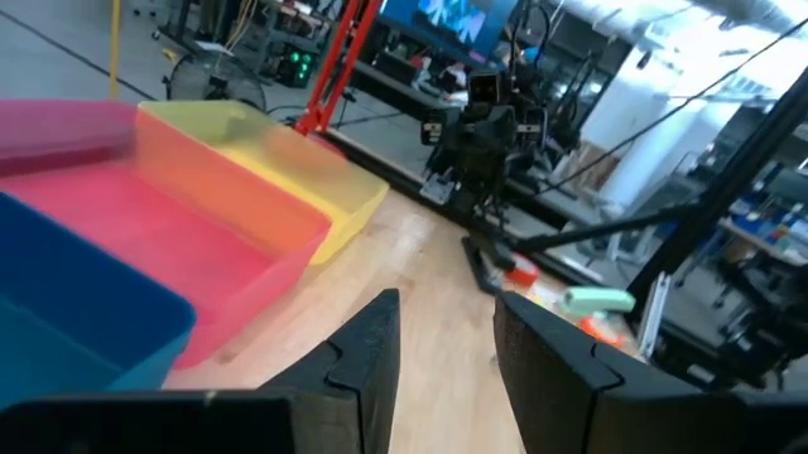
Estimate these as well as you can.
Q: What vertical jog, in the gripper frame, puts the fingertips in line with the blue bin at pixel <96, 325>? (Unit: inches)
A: Move the gripper 3.1 in down.
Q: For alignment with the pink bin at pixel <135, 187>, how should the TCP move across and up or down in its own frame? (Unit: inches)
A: Move the gripper 11.3 in to the left and 1.7 in down.
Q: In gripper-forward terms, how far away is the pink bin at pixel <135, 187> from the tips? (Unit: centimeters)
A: 30.6 cm or so.
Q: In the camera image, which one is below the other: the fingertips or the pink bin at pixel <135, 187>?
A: In the camera image, the fingertips are below the pink bin at pixel <135, 187>.
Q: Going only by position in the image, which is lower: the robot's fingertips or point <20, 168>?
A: The robot's fingertips are lower in the image.
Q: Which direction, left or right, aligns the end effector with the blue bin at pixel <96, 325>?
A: Left.
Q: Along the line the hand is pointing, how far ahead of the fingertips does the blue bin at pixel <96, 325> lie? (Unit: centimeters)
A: Something like 11.0 cm.
